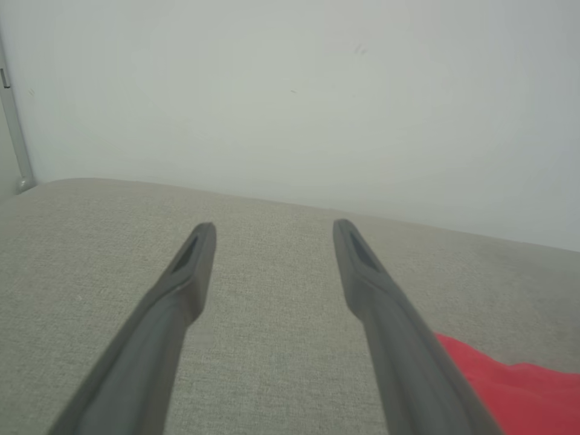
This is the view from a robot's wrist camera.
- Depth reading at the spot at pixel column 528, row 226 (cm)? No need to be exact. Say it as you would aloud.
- Seventy-three centimetres
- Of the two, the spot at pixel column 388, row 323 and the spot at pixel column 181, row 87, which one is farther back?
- The spot at pixel column 181, row 87
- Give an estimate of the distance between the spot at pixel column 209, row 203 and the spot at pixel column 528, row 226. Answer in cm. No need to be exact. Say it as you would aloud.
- Seventy-seven centimetres
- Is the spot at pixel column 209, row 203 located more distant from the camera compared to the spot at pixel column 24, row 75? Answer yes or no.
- No
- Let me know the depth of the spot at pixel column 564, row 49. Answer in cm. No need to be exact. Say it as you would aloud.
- Fifty-three centimetres
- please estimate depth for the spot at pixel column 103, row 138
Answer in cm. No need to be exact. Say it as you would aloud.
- Sixty-three centimetres
